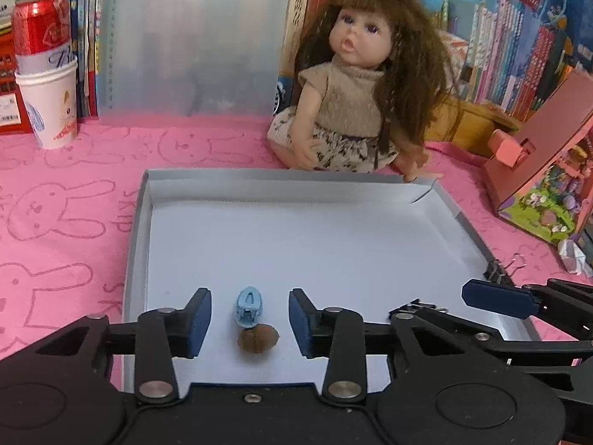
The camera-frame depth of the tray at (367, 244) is 27.1 cm.
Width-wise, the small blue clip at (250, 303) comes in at 1.6 cm.
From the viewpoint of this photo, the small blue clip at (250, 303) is 19.7 cm away.
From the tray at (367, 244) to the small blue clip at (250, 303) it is 13.0 cm.
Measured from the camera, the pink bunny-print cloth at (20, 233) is 22.5 cm away.
